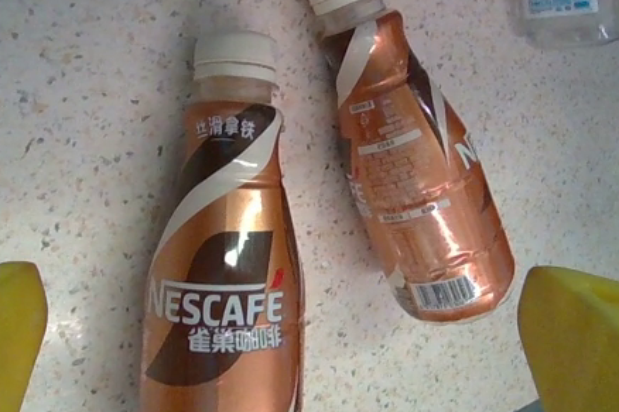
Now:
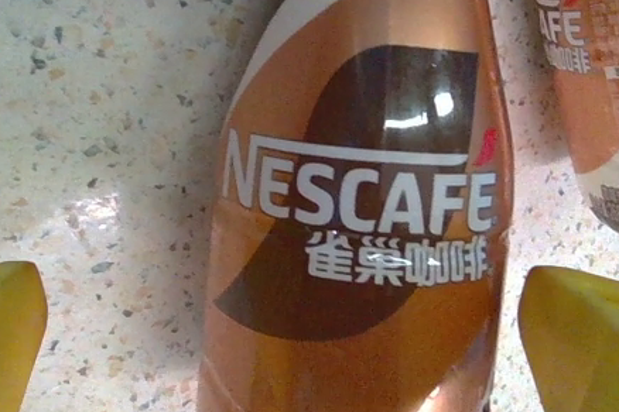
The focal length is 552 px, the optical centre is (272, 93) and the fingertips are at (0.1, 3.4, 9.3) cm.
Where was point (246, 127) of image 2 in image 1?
[159, 275]
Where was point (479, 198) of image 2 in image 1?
[273, 304]
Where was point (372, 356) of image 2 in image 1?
[222, 390]
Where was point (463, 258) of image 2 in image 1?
[267, 336]
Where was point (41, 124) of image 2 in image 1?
[46, 277]
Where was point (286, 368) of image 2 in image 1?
[181, 403]
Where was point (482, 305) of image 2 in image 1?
[281, 360]
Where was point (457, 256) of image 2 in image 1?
[263, 335]
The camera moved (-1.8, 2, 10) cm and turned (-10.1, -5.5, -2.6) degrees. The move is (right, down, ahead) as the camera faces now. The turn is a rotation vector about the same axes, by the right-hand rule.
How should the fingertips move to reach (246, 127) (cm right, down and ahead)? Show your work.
Same point in image 1: (159, 275)
Lens distortion: small
Without the rotation = (159, 275) rotated by (10.1, 5.5, 2.6) degrees = (211, 166)
Disparity in y = 166 - 127 = 39 px
Pixels from centre = 166 - 93 = 73 px
Depth = (focal length · move down - pixels from centre · move ahead) / disparity = (552 · 2 - 73 · 10) / 39 = (1104 - 730) / 39 = 374 / 39 = 9.6 cm
Right of the camera = (x - centre x) · depth / focal length = (246 - 272) · 9.6 / 552 = -0.5 cm
Down from the camera = (y - centre y) · depth / focal length = (127 - 93) · 9.6 / 552 = 0.6 cm
Offset = (right, down, depth) - fingertips = (-0.5, 0.6, 9.6) - (0.1, 3.4, 9.3) = (-0.6, -2.8, 0.3) cm
Between the fingers? no
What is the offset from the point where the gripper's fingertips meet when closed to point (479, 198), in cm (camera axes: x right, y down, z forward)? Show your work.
Same point in image 1: (273, 304)
Lens distortion: small
Without the rotation = (273, 304) rotated by (10.1, 5.5, 2.6) degrees = (318, 200)
Disparity in x = 318 - 479 = -161 px
Pixels from centre = 318 - 272 = 46 px
Depth = (focal length · move right - pixels from centre · move ahead) / disparity = (552 · (-1.8) - 46 · 10) / (-161) = (-993.6 - 460) / (-161) = -1453.6 / (-161) = 9.0 cm
Right of the camera = (x - centre x) · depth / focal length = (479 - 272) · 9.0 / 552 = 3.4 cm
Down from the camera = (y - centre y) · depth / focal length = (198 - 93) · 9.0 / 552 = 1.7 cm
Offset = (right, down, depth) - fingertips = (3.4, 1.7, 9.0) - (0.1, 3.4, 9.3) = (3.3, -1.7, -0.3) cm
Between the fingers? maybe
